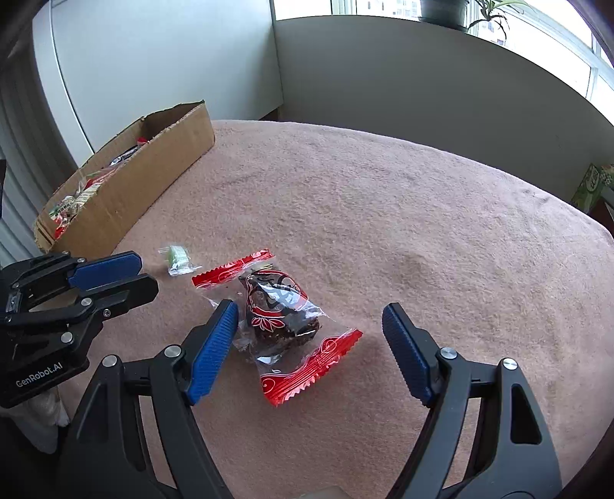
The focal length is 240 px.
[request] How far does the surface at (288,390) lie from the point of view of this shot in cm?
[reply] 8.5 cm
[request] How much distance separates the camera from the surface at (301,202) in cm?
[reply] 19.3 cm
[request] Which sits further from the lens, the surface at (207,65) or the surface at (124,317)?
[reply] the surface at (207,65)
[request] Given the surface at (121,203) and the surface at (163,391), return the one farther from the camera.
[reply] the surface at (121,203)
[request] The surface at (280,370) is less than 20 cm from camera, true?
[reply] yes
